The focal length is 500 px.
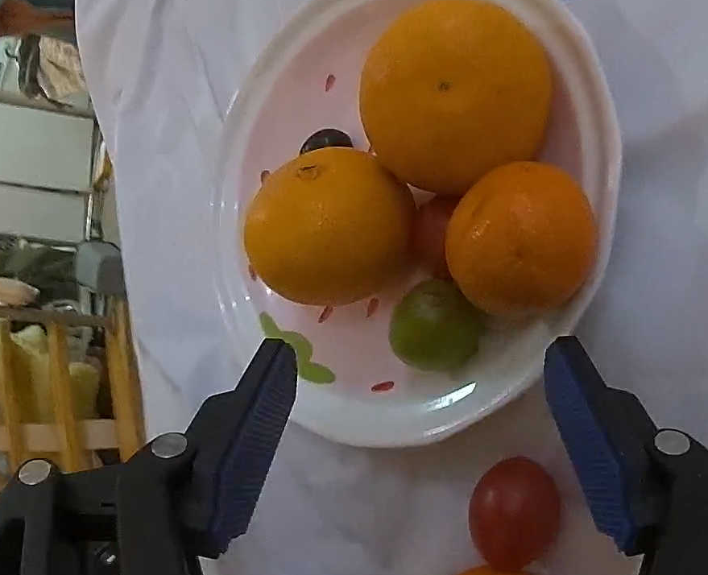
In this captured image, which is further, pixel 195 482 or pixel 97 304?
pixel 97 304

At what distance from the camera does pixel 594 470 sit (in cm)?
8.2

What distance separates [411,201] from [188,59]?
0.249m

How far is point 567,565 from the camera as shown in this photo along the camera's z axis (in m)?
0.138

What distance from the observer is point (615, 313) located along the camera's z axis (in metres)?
0.132

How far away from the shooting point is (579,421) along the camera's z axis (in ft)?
0.301

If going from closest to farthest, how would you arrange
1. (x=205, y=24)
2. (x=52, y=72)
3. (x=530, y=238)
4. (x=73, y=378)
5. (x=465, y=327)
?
(x=530, y=238) < (x=465, y=327) < (x=205, y=24) < (x=52, y=72) < (x=73, y=378)

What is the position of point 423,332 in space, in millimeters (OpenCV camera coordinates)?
(23, 15, 164)

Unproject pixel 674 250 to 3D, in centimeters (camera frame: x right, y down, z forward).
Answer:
(8.9, -0.8, 11.8)

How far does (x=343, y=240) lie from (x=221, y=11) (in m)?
0.242

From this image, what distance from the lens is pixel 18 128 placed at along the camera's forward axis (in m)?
2.083

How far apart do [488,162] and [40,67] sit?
35.11 inches

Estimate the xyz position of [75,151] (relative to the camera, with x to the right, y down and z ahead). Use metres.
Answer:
(-1.530, -0.666, 2.311)

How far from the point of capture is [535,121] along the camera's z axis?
0.441ft

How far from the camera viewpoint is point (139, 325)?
30.5 centimetres

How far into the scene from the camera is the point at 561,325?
0.427 ft

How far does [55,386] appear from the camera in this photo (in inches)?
55.58

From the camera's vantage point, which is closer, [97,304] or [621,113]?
[621,113]

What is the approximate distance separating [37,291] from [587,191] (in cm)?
241.2

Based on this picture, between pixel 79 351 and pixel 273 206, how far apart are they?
84.17 inches

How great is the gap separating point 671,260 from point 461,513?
0.379 ft

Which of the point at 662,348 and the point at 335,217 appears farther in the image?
the point at 335,217

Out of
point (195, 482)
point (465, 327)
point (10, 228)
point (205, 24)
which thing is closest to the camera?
point (195, 482)
